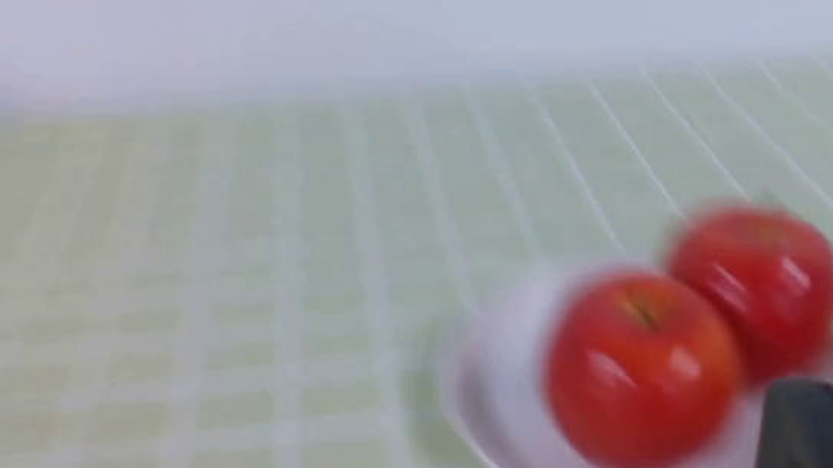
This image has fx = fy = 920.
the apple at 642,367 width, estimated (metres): 0.07
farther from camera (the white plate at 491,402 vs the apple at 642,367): white plate
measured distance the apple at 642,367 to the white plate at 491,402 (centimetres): 11
